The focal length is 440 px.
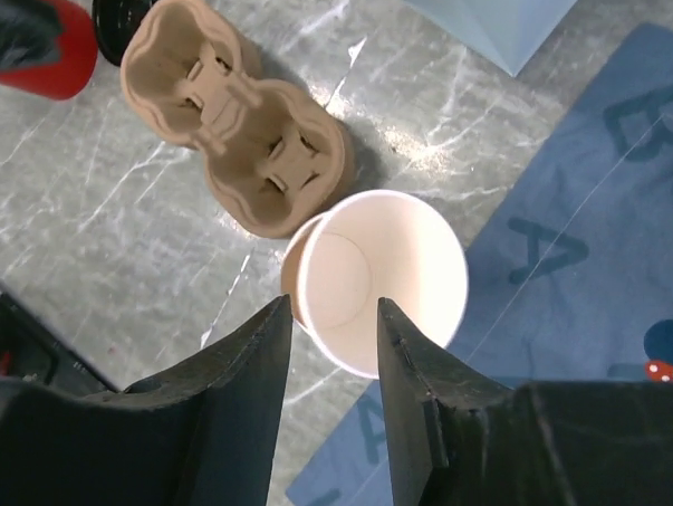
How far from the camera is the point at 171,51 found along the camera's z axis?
373 millimetres

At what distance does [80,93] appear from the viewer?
0.48 m

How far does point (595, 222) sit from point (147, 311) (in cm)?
42.1

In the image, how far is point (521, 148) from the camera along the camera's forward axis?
0.33m

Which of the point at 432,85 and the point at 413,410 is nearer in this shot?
the point at 413,410

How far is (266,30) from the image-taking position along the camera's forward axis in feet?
1.30

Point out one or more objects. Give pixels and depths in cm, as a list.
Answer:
- cup (390, 267): 26.3 cm

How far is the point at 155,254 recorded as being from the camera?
0.45m

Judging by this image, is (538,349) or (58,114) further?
(58,114)

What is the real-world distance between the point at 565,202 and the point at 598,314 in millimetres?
84

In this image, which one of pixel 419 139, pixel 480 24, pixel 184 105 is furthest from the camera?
pixel 184 105

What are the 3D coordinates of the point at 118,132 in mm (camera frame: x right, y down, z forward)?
(-228, -126, 463)

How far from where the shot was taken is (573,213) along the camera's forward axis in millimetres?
316

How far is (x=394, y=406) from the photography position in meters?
0.09

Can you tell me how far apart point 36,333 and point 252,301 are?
290 millimetres

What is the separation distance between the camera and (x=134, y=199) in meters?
0.46

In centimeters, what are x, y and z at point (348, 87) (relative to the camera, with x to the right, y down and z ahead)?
(1.1, -14.1, 37.4)

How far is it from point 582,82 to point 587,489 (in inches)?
14.00
